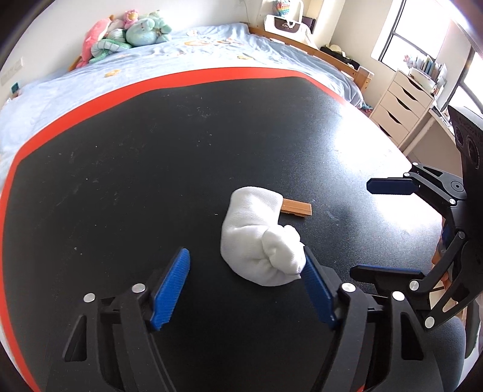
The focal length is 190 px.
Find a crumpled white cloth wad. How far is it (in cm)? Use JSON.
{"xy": [261, 240], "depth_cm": 10.2}
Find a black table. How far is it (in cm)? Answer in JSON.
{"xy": [151, 169], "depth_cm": 15.7}
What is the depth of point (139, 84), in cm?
24.9
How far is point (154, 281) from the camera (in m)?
0.079
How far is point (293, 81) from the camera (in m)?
0.332
